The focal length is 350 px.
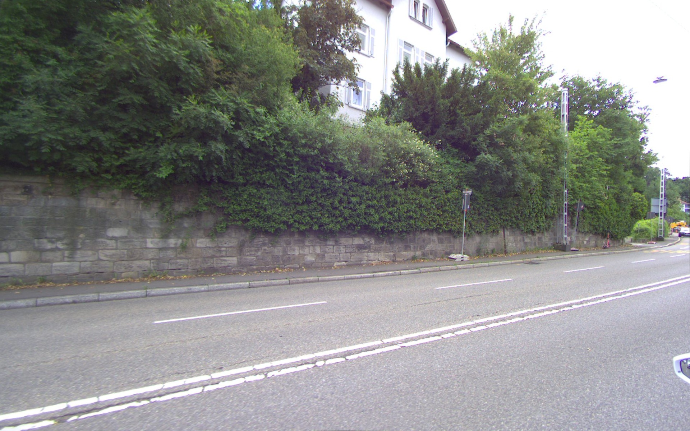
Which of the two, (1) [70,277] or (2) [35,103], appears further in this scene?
(1) [70,277]

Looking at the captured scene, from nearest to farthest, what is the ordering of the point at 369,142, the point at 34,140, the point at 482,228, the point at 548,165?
the point at 34,140 → the point at 369,142 → the point at 482,228 → the point at 548,165

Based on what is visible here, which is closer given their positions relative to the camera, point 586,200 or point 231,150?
point 231,150

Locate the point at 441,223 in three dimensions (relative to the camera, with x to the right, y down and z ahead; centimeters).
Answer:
(401, 21, 1517)

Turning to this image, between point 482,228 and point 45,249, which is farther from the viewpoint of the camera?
point 482,228

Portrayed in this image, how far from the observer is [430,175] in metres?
14.6

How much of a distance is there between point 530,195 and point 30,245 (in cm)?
2014

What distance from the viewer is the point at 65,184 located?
8.57m

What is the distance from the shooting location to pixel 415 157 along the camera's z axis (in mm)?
13896

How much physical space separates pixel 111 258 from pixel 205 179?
119 inches

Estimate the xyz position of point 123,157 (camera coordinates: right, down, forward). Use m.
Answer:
(-5.59, -1.45, 8.83)

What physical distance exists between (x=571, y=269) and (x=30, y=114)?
15.0 meters

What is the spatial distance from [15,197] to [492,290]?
11.2 meters

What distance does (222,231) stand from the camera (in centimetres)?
1050

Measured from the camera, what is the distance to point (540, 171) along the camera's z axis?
19.7 metres

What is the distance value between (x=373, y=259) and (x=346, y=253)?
1207 mm

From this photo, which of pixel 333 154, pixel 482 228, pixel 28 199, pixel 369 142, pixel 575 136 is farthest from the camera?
pixel 575 136

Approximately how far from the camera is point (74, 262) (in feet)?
28.4

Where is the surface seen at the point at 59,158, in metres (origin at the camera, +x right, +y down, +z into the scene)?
(-6.75, -1.33, 8.28)

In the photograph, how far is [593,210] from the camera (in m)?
24.1

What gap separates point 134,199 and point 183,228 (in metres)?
1.41

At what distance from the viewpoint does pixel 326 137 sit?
38.0 feet

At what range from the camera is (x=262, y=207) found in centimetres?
1088
